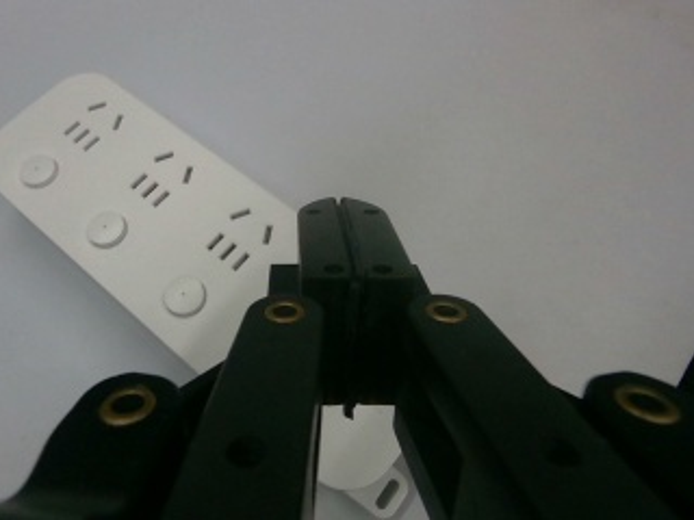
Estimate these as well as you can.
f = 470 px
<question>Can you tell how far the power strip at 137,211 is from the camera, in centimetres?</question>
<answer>Around 17.4 cm.</answer>
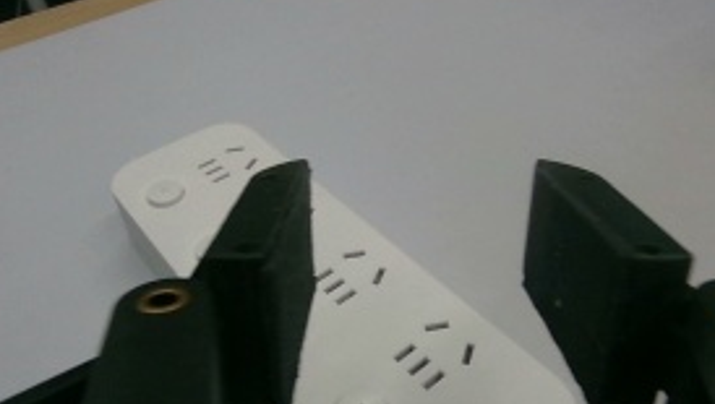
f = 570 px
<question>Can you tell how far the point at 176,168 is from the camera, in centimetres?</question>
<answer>Around 24.8 cm.</answer>
